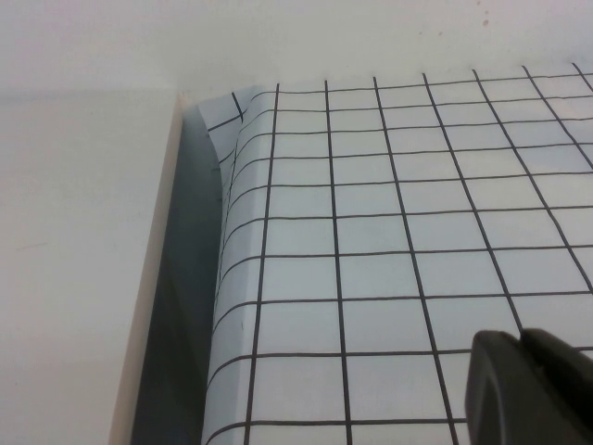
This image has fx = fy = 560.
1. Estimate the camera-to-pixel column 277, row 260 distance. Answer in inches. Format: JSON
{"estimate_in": 14.9}
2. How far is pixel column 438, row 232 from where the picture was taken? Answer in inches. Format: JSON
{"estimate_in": 15.4}
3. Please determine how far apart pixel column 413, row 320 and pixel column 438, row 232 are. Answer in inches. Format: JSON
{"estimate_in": 3.4}
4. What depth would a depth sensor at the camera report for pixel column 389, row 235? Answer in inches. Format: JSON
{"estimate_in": 15.4}
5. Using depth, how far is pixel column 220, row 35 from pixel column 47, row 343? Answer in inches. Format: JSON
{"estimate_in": 14.0}
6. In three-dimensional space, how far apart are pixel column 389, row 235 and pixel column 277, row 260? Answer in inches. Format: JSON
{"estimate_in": 3.2}
